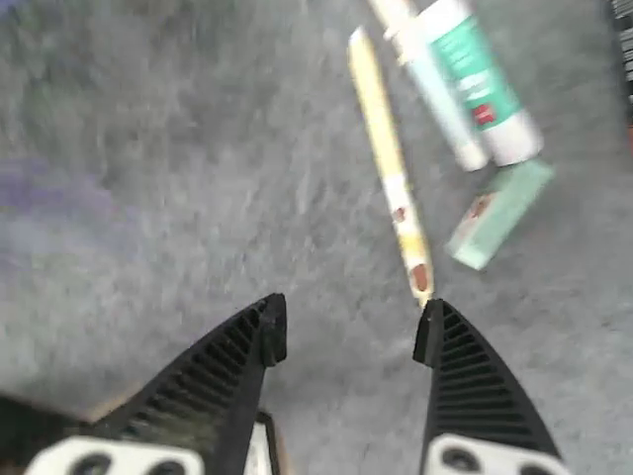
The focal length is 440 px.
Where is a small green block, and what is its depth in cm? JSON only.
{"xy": [495, 212], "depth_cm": 22.4}
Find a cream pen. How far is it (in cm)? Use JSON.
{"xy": [386, 168], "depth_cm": 22.6}
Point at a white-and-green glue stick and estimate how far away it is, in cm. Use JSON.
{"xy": [470, 83], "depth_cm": 20.7}
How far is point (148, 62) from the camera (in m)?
0.21
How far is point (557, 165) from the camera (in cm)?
23.2
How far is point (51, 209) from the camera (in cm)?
22.8
